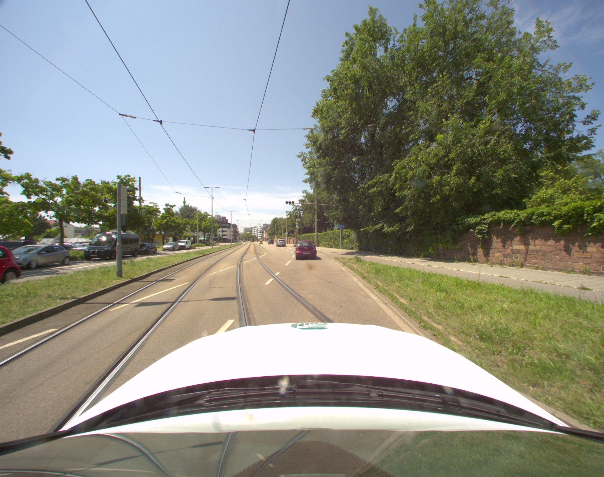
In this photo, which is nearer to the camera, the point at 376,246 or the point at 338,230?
the point at 376,246

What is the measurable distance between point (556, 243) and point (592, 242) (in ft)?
3.15

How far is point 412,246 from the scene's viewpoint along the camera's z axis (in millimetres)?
16293

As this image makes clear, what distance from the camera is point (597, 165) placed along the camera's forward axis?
168 ft

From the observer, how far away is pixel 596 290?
19.1 ft

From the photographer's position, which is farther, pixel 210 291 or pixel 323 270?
pixel 323 270

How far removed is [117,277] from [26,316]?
441cm

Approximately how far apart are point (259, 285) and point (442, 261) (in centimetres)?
1037

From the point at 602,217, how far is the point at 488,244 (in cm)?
399

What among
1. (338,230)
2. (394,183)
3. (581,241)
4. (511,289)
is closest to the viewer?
(511,289)

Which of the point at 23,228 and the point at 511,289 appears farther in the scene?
the point at 23,228

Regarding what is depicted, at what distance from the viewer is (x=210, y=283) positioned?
838cm

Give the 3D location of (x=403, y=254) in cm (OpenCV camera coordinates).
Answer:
(735, 132, 1716)

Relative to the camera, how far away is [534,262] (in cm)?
919

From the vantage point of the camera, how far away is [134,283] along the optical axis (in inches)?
340

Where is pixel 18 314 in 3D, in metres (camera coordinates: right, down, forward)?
(-5.71, 1.51, 4.48)

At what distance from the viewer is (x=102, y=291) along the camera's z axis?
663cm

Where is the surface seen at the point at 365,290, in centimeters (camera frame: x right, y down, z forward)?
(179, 159, 678)

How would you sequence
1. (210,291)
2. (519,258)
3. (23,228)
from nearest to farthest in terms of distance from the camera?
(210,291), (519,258), (23,228)

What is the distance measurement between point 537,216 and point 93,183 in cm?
3049

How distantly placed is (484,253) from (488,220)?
5.20 ft

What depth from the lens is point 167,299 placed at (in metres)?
6.21

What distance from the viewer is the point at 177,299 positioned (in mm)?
6225
